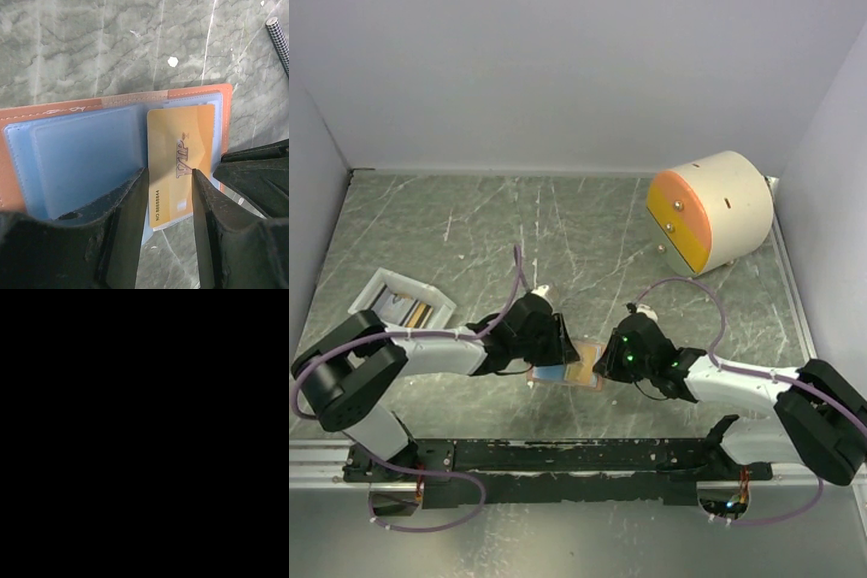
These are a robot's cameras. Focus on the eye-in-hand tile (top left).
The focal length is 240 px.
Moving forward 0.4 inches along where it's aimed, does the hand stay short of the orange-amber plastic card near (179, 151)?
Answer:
yes
